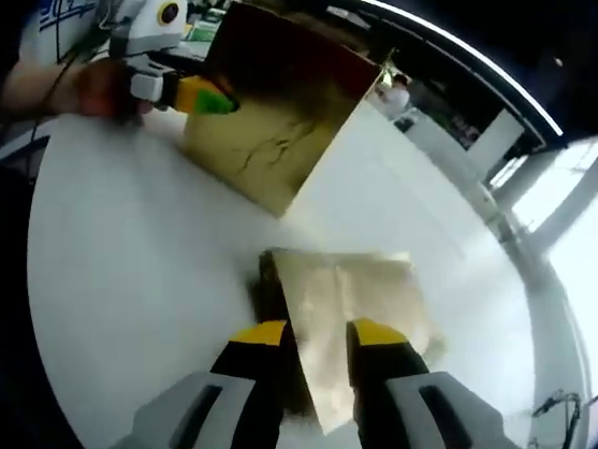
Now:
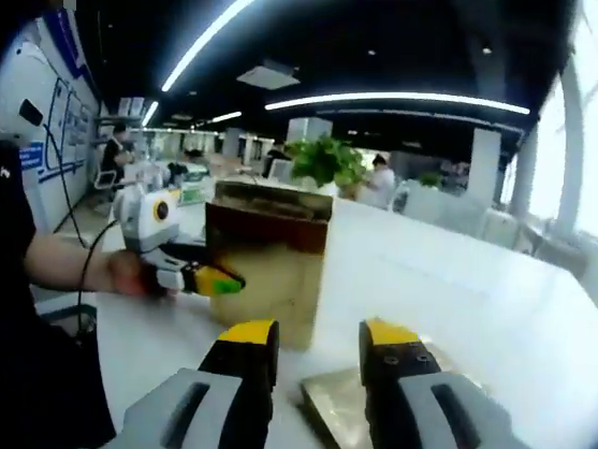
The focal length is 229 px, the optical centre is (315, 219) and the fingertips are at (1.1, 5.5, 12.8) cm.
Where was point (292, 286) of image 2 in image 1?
[294, 127]
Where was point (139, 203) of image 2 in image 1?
[144, 1]
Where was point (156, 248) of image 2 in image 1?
[143, 53]
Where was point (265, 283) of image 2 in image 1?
[263, 114]
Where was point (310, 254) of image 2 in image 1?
[342, 95]
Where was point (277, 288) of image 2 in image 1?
[275, 125]
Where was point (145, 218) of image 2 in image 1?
[145, 17]
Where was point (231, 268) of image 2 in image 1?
[228, 85]
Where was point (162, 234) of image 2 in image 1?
[158, 40]
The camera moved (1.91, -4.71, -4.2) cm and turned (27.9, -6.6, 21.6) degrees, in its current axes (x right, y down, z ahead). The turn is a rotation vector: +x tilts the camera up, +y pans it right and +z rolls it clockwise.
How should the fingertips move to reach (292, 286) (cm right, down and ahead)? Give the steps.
Same point in image 1: (294, 127)
Lens distortion: too large to triangulate
Depth ≈ 21.1 cm
Right of the camera ≈ -2.2 cm
Down from the camera ≈ 6.4 cm
From the fingertips = (right, down, depth) - fingertips = (-2.2, 6.4, 21.1) - (1.1, 5.5, 12.8) = (-3.3, 0.9, 8.3) cm
Between the fingers? no
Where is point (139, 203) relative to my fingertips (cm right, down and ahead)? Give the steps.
Same point in image 1: (144, 1)
Lens distortion: too large to triangulate
Depth ≈ 20.9 cm
Right of the camera ≈ -20.8 cm
Down from the camera ≈ -1.9 cm
From the fingertips = (right, down, depth) - fingertips = (-20.8, -1.9, 20.9) - (1.1, 5.5, 12.8) = (-21.9, -7.4, 8.1) cm
Between the fingers? no
